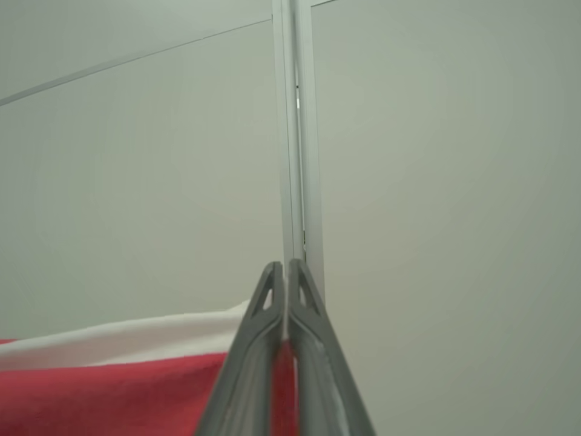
Estimate depth: the spot at pixel <344, 308>.
A: 13.6 centimetres B: 100.0 centimetres C: 26.4 centimetres D: 51.4 centimetres
D
Estimate depth: the spot at pixel <80, 319>.
A: 130.9 centimetres B: 67.1 centimetres
B
Estimate depth: the spot at pixel <282, 162>.
A: 36.3 centimetres B: 57.5 centimetres
B
Estimate depth: the spot at pixel <38, 27>.
A: 138.6 centimetres B: 79.2 centimetres
B
Estimate depth: the spot at pixel <485, 183>.
A: 29.1 centimetres B: 47.3 centimetres
B
Estimate depth: the spot at pixel <196, 232>.
A: 61.0 centimetres B: 265.1 centimetres C: 29.3 centimetres D: 127.2 centimetres
A
Compute the norm of the vector from the spot at pixel <196, 232> to the spot at pixel <344, 308>.
A: 21.9 centimetres B: 49.7 centimetres C: 14.5 centimetres D: 33.0 centimetres
D
